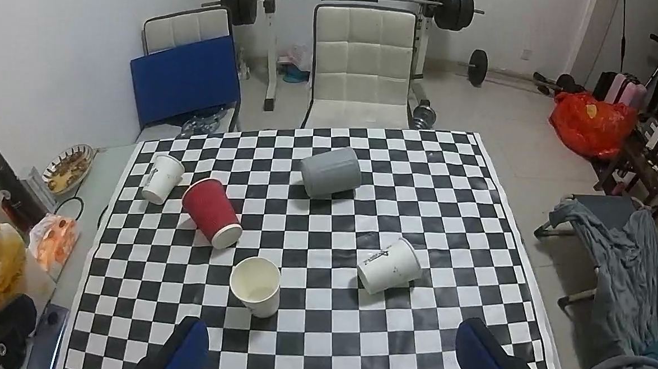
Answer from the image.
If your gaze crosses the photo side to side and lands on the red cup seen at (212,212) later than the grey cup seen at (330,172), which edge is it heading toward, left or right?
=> left
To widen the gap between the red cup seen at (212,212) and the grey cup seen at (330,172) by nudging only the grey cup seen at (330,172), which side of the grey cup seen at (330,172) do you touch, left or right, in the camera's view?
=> left
